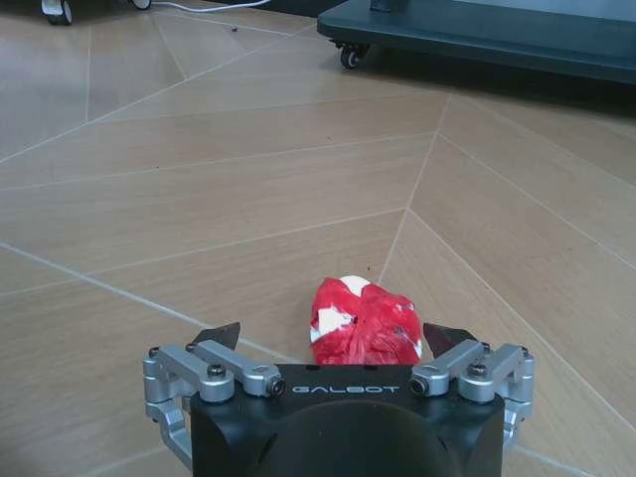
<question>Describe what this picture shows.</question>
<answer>A robot gripper is positioned close to a crumpled red and white object, with some wheeled bases in the background.</answer>
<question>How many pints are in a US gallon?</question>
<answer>Eight pints</answer>
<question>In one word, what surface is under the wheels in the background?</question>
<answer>Floor</answer>
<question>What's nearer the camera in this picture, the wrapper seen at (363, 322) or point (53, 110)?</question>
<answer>The wrapper seen at (363, 322).</answer>
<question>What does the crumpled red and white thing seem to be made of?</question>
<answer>It seems to be made of thin plastic.</answer>
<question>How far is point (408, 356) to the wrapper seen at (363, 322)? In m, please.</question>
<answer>0.031 metres.</answer>
